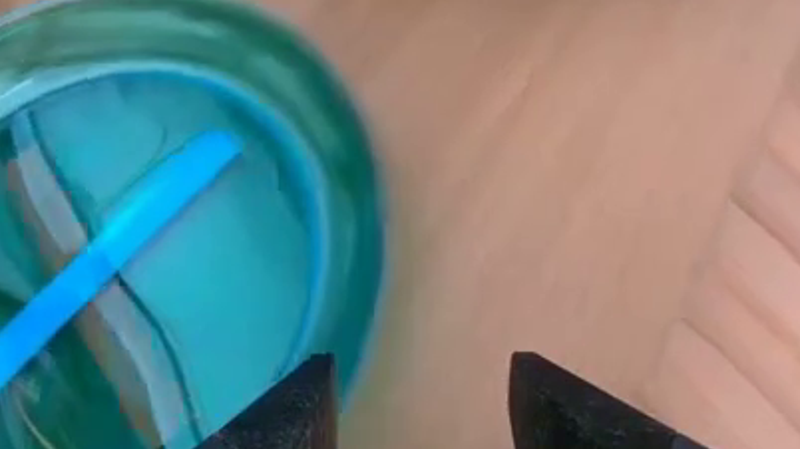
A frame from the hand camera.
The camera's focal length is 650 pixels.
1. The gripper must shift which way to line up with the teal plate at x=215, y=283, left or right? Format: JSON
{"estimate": "left"}
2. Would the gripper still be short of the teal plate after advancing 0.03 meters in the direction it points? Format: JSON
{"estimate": true}
